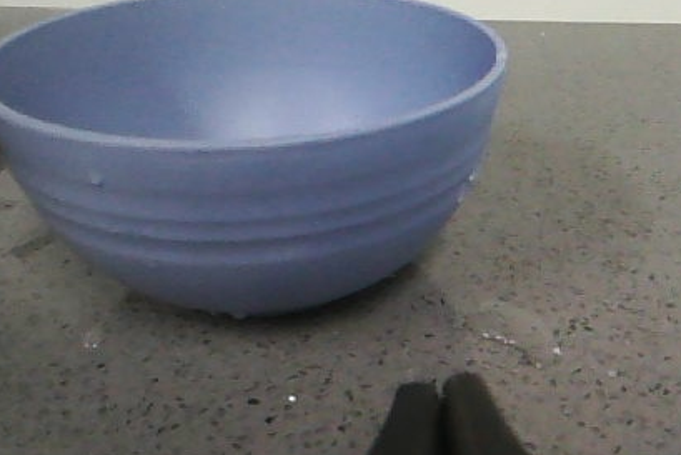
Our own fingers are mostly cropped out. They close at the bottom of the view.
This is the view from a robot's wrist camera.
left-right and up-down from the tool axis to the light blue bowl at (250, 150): left 4.2 centimetres, up 2.2 centimetres
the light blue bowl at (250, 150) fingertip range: 8.8 centimetres
